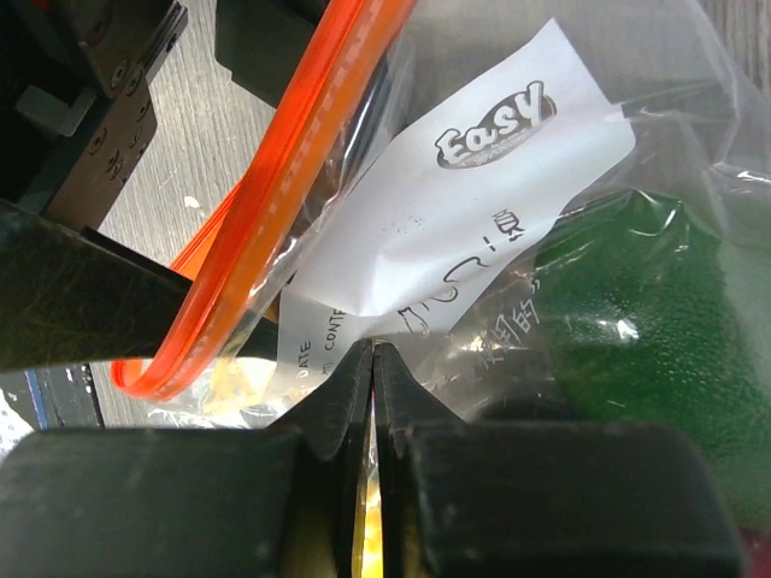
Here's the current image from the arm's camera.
Give me the fingertip distance to the white printed label @ x=472, y=186. Round it.
6 centimetres
